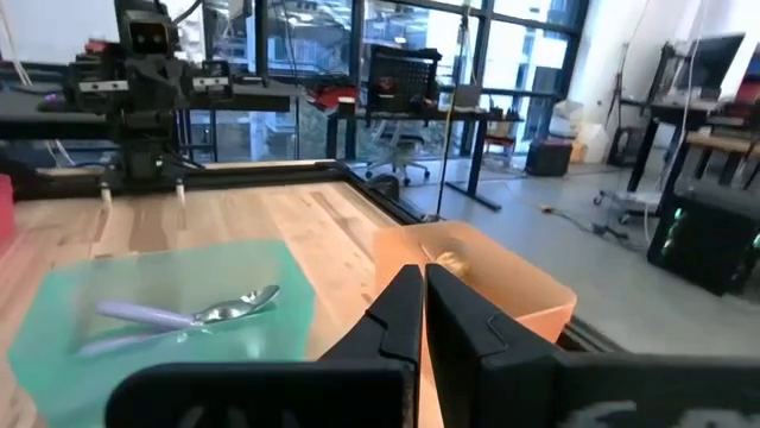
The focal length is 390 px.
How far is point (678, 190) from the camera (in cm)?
242.7
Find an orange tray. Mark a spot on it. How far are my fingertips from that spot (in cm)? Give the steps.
Where the fingertips would meet: at (424, 280), depth ~ 10.9 cm
Orange tray: at (534, 299), depth ~ 36.7 cm
Ahead = object depth - fingertip depth = 36.7 - 10.9 = 25.8 cm
Right of the fingertips ~ 13.0 cm
Down from the fingertips ~ 6.2 cm
Distance = sqrt(ahead**2 + right**2 + down**2) = sqrt(25.8**2 + 13.0**2 + 6.2**2) = 29.5 cm
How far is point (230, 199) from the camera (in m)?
0.67
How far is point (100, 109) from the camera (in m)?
0.47
